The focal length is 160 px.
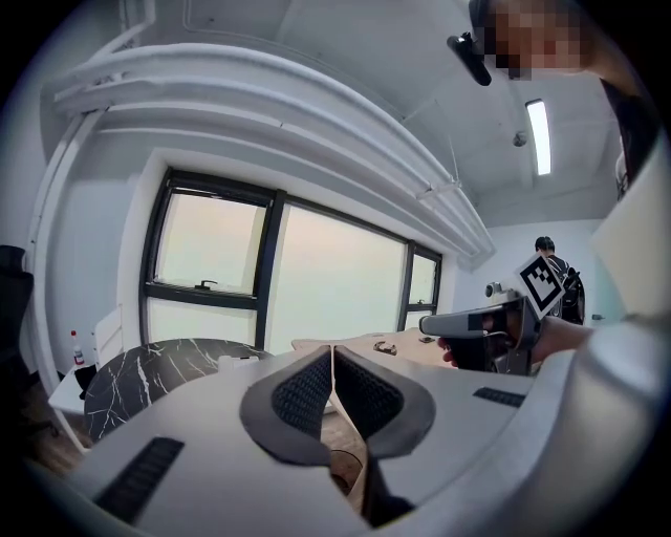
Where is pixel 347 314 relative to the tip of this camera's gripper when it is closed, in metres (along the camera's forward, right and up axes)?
(1.409, 0.135, -0.397)

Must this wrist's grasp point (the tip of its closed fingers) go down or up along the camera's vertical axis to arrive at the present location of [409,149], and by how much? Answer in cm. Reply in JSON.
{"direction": "up", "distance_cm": 78.6}

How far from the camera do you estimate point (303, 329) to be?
4.297 feet

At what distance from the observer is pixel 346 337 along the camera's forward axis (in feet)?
4.948

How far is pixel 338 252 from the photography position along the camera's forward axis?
148.1 centimetres

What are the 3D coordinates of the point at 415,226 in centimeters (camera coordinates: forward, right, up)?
(155.7, 88.7, 45.6)

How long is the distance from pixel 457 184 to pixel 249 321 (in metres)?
1.900

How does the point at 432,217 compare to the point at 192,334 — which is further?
the point at 432,217

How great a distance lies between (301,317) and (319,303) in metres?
0.197

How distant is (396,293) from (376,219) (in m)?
0.935

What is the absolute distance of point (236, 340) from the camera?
41.02 inches

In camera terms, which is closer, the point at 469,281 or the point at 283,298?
the point at 283,298

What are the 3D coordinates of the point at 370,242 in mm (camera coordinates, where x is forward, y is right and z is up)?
(1671, 406, 278)

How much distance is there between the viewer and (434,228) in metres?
1.796

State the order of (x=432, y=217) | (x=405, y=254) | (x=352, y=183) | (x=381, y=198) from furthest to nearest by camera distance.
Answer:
(x=405, y=254)
(x=432, y=217)
(x=381, y=198)
(x=352, y=183)

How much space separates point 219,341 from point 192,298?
0.428 metres

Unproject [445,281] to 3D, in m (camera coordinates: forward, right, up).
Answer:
(2.189, 1.765, -0.208)

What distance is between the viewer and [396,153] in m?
0.855

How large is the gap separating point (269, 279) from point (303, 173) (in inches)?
30.54

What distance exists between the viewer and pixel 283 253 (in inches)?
49.09

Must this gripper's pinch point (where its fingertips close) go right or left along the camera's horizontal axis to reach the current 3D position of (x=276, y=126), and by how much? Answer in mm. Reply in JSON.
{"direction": "left", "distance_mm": 340}

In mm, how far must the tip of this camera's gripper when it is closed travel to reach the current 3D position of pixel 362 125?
1054

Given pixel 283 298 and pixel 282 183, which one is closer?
pixel 282 183

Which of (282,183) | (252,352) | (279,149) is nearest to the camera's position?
(252,352)

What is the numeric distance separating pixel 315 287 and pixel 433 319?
1242mm

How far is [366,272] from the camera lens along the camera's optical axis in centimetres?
163.5

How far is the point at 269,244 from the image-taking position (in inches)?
43.26
